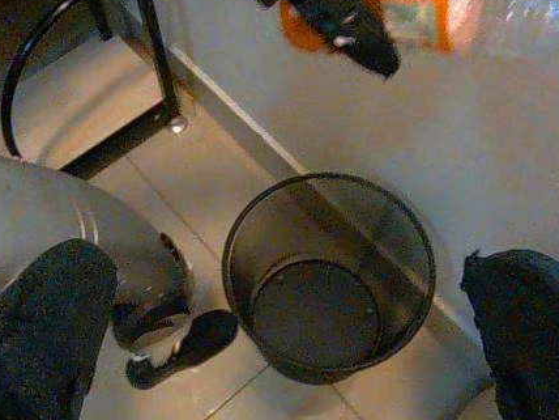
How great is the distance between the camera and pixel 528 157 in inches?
19.39

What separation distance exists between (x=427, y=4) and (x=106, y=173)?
804mm

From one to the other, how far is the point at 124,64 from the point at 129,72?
23mm

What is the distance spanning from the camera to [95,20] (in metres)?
1.027

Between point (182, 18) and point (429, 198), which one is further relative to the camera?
point (182, 18)

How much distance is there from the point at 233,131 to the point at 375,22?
2.343ft

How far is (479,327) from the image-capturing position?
0.099m

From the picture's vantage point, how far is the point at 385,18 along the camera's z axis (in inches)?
9.39

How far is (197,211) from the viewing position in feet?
2.927

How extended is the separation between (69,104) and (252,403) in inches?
25.48

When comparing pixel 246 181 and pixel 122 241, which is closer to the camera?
pixel 122 241

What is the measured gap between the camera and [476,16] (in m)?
0.224

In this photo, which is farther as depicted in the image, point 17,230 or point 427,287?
point 427,287

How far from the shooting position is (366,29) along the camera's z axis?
237mm

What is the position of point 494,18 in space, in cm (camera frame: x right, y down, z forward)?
(8.9, -7.9, 22.3)

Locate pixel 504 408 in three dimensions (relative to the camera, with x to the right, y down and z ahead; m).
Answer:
(0.038, 0.033, 0.089)

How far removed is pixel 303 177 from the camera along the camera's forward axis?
0.751 meters

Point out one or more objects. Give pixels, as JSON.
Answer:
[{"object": "bin", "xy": [401, 245]}]
